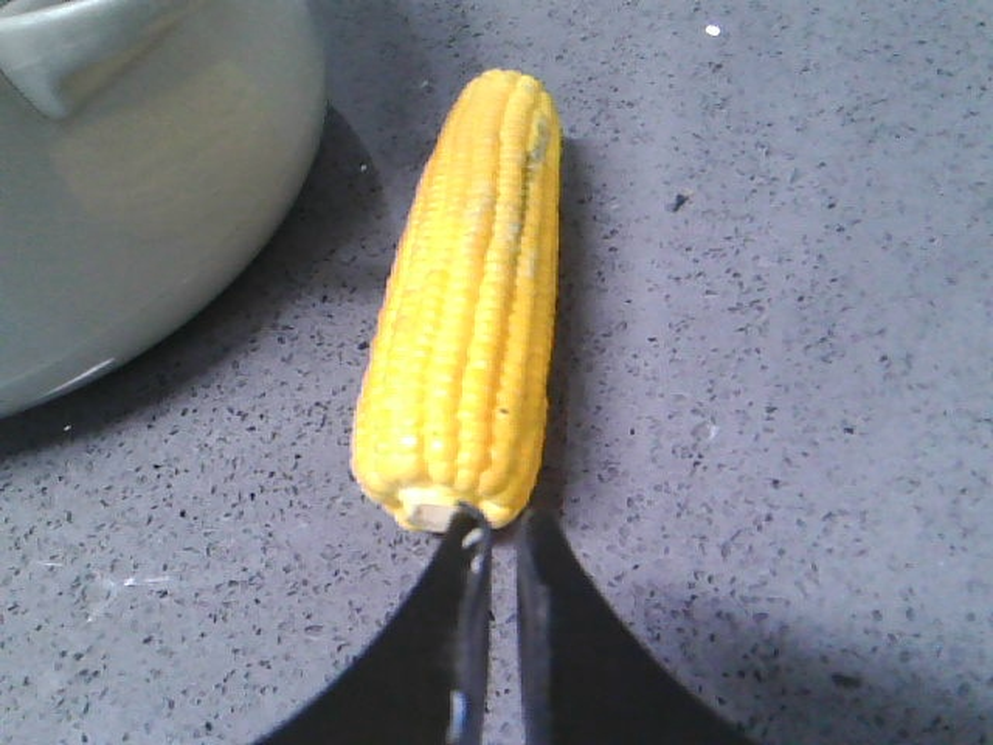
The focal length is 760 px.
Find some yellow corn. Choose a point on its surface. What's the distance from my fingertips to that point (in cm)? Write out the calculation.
Where the fingertips would meet: pixel (507, 562), depth ≈ 11.7 cm
Yellow corn: pixel (450, 412), depth ≈ 17.8 cm
Forward = object depth - fingertip depth = 17.8 - 11.7 = 6.1 cm
Right of the fingertips ≈ -1.3 cm
Down from the fingertips ≈ -1.9 cm
Straight-line distance = sqrt(forward^2 + right^2 + down^2) = sqrt(6.1^2 + (-1.3)^2 + (-1.9)^2) = 6.5 cm
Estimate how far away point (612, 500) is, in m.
0.21
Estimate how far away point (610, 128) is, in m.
0.29
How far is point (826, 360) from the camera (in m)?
0.23
